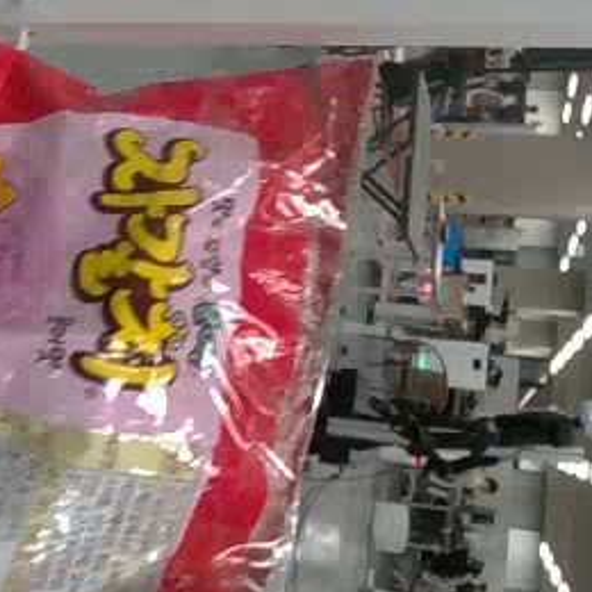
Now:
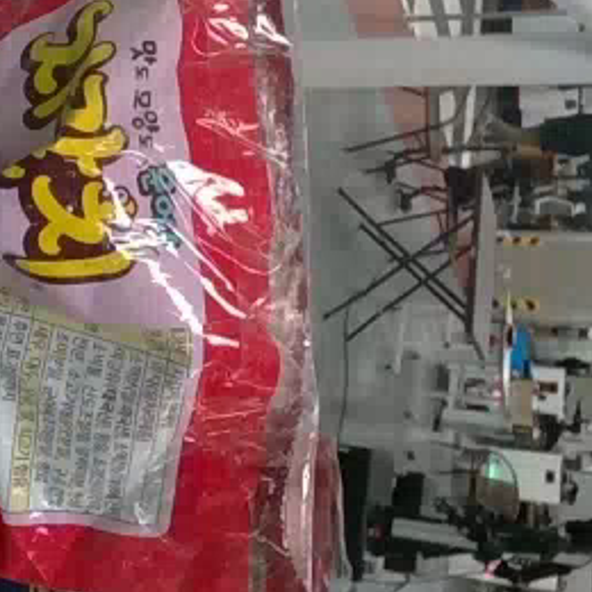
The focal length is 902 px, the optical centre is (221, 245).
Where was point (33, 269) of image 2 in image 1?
moved
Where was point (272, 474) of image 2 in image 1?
moved
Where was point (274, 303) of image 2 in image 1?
moved
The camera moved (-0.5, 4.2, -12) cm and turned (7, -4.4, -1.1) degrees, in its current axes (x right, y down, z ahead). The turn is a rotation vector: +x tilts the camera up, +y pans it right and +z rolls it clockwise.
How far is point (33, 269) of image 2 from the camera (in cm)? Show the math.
Match in image 1: it moved, so can't triangulate
Depth by eye ≈ 17.0 cm
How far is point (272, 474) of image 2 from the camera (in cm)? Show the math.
Match in image 1: it moved, so can't triangulate
Depth by eye ≈ 17.7 cm
